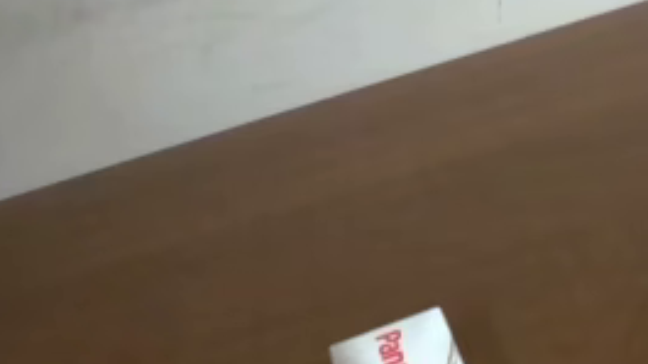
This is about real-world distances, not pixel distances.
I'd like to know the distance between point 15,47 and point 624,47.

Around 0.443m

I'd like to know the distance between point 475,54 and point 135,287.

Around 0.311m

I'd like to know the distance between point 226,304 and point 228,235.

Around 0.069m

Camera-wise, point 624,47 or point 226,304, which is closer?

Point 226,304

